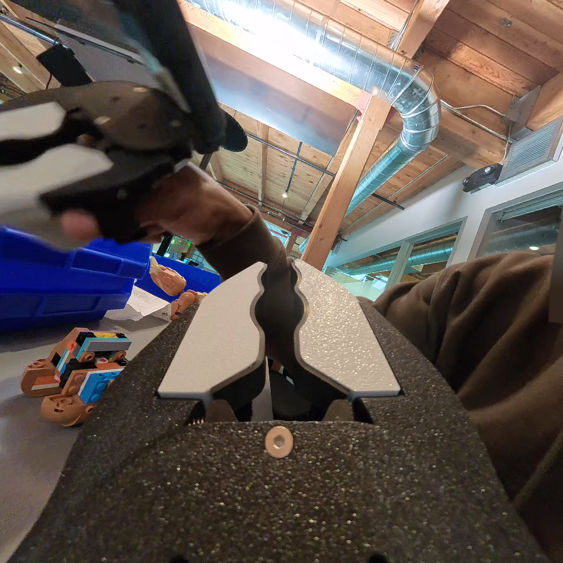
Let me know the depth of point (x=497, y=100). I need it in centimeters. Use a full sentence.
From the viewpoint of this photo, point (x=497, y=100) is 206.9 centimeters away.
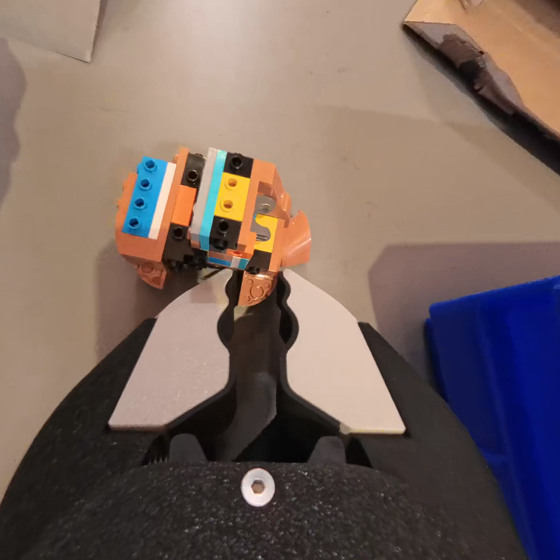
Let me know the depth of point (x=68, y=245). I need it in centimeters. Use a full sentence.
From the viewpoint of this photo, point (x=68, y=245) is 12.8 centimeters away.
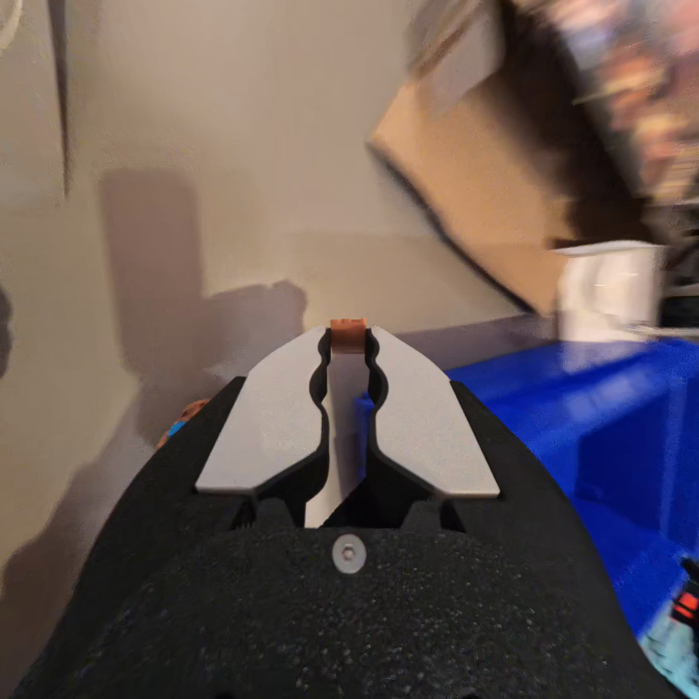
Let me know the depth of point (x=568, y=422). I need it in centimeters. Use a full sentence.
From the viewpoint of this photo, point (x=568, y=422) is 14.3 centimeters away.
